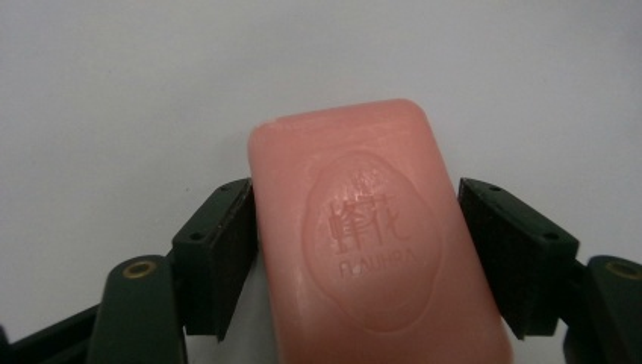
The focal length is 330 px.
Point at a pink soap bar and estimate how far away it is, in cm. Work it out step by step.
Pixel: (382, 299)
Opposite edges: (265, 259), (464, 228)
Span in the image = √((464 - 265)² + (259 - 228)²) = 201 px
Actual span ≈ 4.9 cm
Distance from the camera = focal length · actual span / span in the image = 330 · 4.9 / 201 = 8.0 cm
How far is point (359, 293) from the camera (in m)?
0.074
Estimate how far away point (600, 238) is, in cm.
10.8
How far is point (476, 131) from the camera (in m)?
0.121
